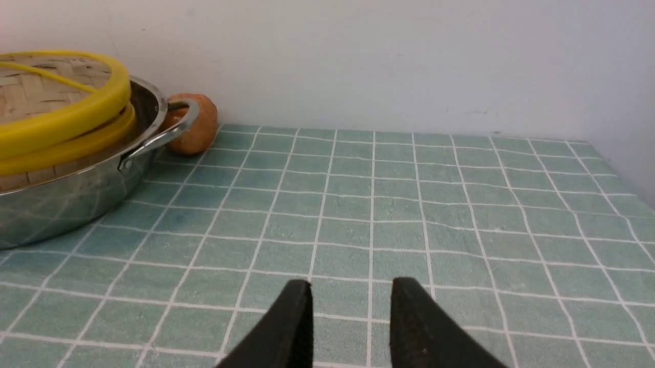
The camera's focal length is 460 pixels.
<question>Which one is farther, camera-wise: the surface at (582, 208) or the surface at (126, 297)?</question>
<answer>The surface at (582, 208) is more distant.</answer>
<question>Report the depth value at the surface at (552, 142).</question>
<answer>I'd estimate 53.8 cm.</answer>
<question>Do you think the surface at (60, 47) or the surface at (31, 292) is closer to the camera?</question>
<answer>The nearer one is the surface at (31, 292).</answer>
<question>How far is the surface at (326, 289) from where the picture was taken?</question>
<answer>The camera is 34.1 cm from the surface at (326, 289).</answer>
